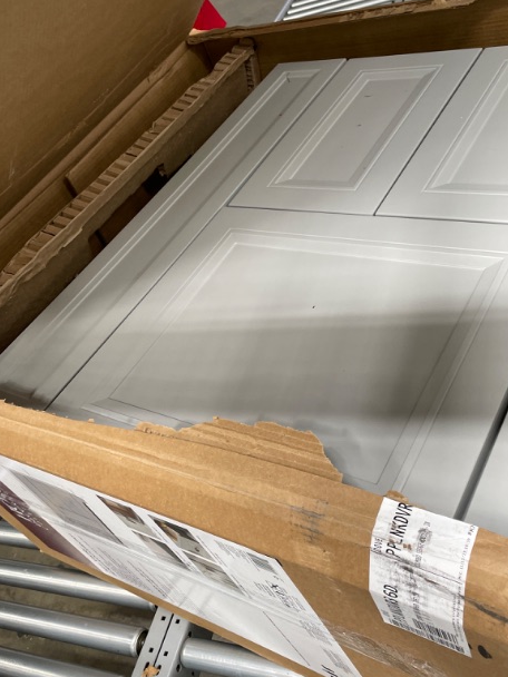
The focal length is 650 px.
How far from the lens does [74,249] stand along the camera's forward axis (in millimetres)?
1080

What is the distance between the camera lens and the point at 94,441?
1.89 feet

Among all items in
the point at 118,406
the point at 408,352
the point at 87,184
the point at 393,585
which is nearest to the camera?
the point at 393,585

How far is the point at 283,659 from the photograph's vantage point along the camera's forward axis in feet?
2.96

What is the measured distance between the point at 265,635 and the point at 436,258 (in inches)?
20.2

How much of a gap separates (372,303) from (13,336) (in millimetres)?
590

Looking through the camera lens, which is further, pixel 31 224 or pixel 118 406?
pixel 31 224

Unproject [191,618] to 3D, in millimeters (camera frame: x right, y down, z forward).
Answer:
(-98, 438, 1041)

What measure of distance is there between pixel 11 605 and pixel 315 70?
1.16m

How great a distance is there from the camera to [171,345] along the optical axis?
854 millimetres

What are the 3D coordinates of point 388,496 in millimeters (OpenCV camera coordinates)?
(98, 115, 476)

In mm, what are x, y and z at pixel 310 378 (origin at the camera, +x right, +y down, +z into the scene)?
(62, 43, 721)

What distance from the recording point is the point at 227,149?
3.78 feet

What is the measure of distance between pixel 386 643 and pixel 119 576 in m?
0.60

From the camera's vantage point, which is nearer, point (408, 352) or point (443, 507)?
point (443, 507)

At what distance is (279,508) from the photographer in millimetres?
484

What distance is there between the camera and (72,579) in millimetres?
1230

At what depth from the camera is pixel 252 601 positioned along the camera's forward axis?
2.31ft

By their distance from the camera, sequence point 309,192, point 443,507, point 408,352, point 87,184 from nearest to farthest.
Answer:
1. point 443,507
2. point 408,352
3. point 309,192
4. point 87,184

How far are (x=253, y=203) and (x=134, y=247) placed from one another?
21cm

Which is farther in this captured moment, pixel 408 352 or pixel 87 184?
pixel 87 184

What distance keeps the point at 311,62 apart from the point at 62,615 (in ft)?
3.68

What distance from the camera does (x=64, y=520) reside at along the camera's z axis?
85cm
